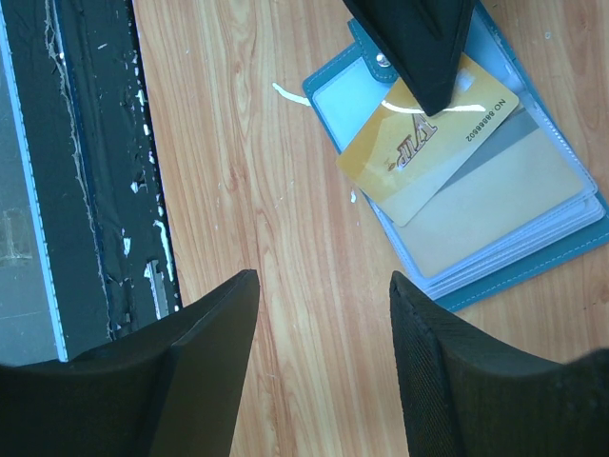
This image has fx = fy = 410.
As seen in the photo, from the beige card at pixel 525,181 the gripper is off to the left.
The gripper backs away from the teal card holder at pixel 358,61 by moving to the left.
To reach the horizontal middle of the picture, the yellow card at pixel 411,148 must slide left.
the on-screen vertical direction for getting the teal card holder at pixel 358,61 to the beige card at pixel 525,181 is down
